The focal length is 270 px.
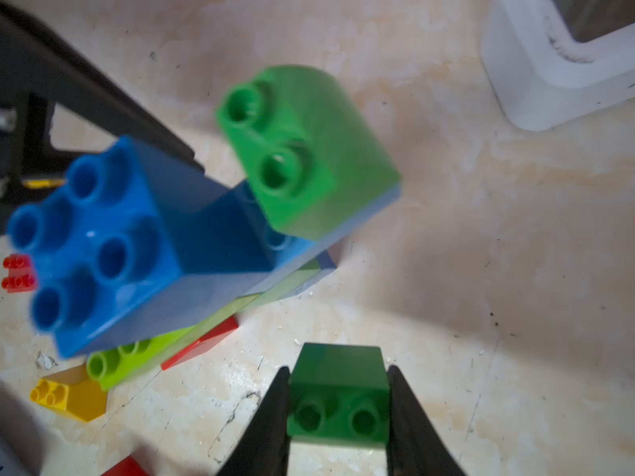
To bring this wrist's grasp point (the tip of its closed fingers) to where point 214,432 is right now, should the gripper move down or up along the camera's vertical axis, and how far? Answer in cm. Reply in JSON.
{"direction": "down", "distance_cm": 7.9}

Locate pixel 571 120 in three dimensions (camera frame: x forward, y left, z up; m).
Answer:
(0.146, -0.147, 0.064)

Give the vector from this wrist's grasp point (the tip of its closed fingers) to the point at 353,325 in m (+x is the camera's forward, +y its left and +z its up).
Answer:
(0.076, -0.018, -0.003)

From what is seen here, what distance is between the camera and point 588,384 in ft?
0.44

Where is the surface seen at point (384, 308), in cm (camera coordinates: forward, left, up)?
(16.7, -4.3, -4.1)

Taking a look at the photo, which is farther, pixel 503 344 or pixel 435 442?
pixel 503 344

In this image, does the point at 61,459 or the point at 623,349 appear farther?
the point at 61,459

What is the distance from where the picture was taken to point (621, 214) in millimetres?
136

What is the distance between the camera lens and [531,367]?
0.465 feet

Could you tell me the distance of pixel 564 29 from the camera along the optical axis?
0.11m

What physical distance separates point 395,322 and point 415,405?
91 mm

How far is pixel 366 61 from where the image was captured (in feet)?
0.61

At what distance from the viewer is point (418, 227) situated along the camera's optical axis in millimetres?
165

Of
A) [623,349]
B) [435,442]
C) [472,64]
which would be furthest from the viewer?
[472,64]

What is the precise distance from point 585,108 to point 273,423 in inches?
7.70

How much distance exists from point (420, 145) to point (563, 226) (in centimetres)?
9.1

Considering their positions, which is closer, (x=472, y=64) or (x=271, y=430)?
(x=271, y=430)

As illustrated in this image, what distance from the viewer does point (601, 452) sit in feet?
0.43

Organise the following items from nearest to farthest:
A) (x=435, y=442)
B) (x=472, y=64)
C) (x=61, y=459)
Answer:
(x=435, y=442), (x=472, y=64), (x=61, y=459)

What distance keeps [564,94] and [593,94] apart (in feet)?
0.06

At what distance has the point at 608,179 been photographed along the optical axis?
0.14 meters

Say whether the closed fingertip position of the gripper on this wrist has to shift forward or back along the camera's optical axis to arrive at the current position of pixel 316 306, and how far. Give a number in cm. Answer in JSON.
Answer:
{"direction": "forward", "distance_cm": 8.4}

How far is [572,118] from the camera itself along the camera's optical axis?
14.1 centimetres

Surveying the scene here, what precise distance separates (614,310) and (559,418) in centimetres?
6.1

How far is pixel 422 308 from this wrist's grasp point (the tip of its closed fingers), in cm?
8.8

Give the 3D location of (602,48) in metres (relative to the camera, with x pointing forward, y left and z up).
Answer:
(0.104, -0.120, 0.074)

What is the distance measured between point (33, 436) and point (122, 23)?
0.35 meters
